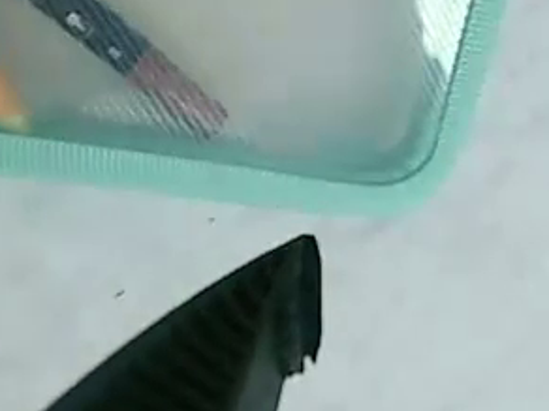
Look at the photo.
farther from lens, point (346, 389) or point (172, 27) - Point (346, 389).
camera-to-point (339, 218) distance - 0.232 m.
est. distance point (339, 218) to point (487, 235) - 0.047 m.
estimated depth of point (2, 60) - 0.200 m.
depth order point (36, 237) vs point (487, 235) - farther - Point (487, 235).
